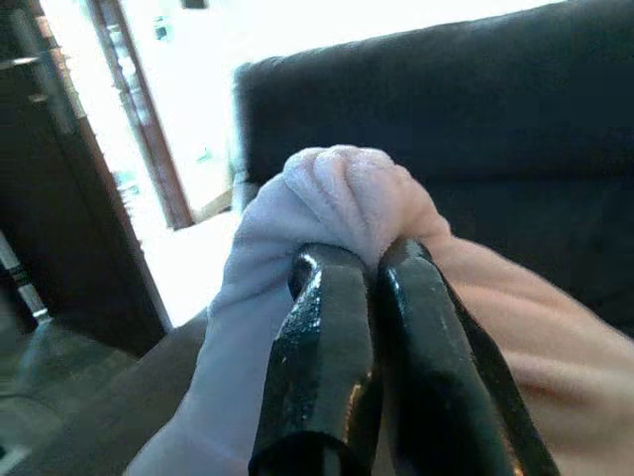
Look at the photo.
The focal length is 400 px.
pixel (x=430, y=291) z-depth	6.8 cm.
pixel (x=432, y=234) z-depth	11.7 cm.
pixel (x=456, y=73) z-depth	49.0 cm.
pixel (x=511, y=67) z-depth	46.4 cm.
pixel (x=483, y=93) z-depth	48.1 cm.
pixel (x=33, y=54) z-depth	92.8 cm.
Distance (pixel (x=430, y=291), pixel (x=511, y=67))	49.1 cm.
